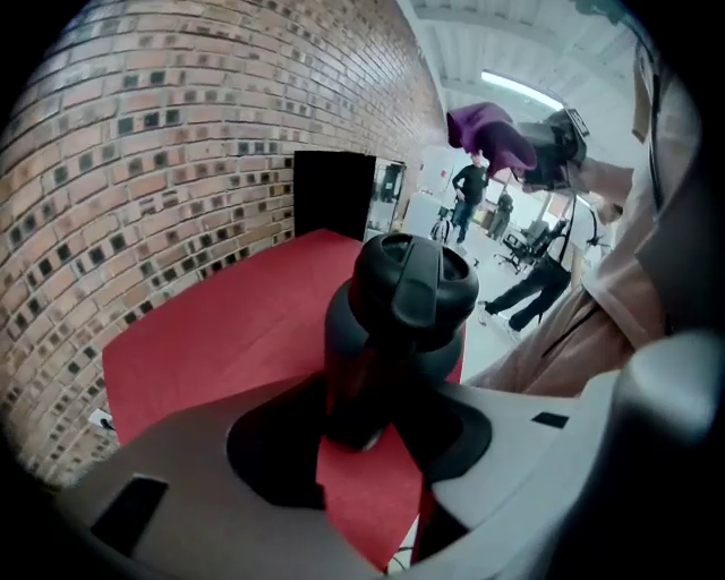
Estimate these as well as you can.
What is the true 3D distance from the point at column 259, row 279 to the point at column 240, row 333?
160 mm
What is the true 3D distance from the point at column 236, row 197 to the point at column 254, row 269?
359 mm
What is the true 3D distance from the point at column 504, row 186 to the point at column 228, row 151?
6631 mm
Estimate the camera's range to the point at column 276, row 307.
331 mm
Check which of the point at column 254, row 269 and the point at column 240, row 333 is farther from the camera.
the point at column 254, row 269
Compared with the point at column 259, row 279, is the point at column 504, row 186 closer to the camera?
no
